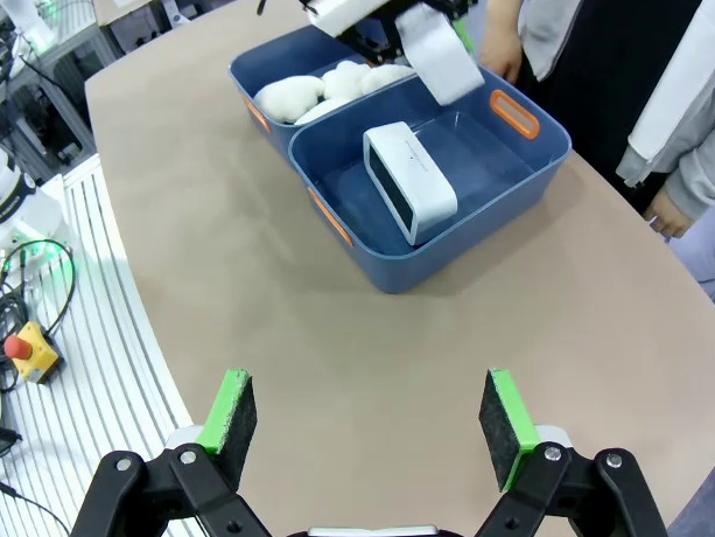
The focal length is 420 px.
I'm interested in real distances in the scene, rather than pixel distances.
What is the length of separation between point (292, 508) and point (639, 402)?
378mm

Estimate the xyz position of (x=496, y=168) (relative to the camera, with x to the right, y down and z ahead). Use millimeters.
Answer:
(176, -126, 508)

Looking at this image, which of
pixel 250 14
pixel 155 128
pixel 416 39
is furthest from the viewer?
pixel 250 14

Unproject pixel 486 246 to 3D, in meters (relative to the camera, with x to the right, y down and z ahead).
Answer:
(0.148, -0.025, 0.471)

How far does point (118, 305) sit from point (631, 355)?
75.4 cm

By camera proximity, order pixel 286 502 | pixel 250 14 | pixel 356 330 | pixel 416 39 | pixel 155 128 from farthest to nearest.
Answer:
pixel 250 14
pixel 155 128
pixel 356 330
pixel 286 502
pixel 416 39

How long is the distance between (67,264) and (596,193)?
91.0 centimetres

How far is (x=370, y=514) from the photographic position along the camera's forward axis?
1.153 ft

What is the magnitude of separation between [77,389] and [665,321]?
0.859 meters

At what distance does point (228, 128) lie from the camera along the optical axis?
59.6cm

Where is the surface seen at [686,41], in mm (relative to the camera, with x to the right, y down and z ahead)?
(404, -279, 351)

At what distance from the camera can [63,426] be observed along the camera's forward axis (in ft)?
1.800

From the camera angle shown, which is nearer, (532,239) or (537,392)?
(537,392)

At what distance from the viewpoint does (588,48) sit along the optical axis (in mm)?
489

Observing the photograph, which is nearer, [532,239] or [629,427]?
[629,427]

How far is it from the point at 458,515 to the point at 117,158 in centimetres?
68.4

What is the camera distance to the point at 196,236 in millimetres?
508

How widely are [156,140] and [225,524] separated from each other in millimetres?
660

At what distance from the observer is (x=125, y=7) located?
1.250 metres

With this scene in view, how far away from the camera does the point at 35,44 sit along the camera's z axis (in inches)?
45.99

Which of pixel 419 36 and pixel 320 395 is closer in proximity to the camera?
pixel 419 36

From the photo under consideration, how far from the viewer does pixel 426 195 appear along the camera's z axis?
1.340ft

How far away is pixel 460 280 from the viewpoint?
0.455 metres
